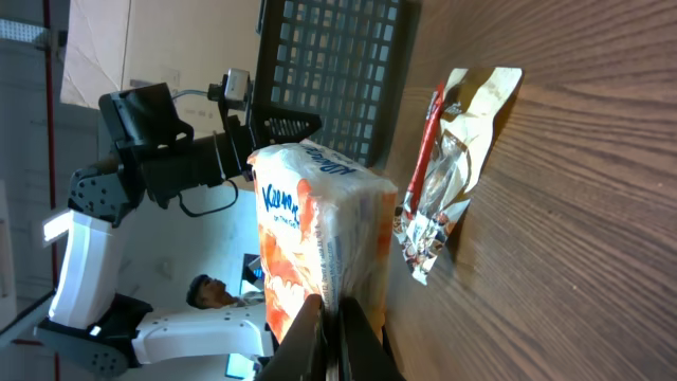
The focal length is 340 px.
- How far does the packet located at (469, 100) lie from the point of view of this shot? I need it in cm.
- approximately 33.9 centimetres
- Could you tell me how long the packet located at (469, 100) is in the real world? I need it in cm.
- approximately 21.9 centimetres
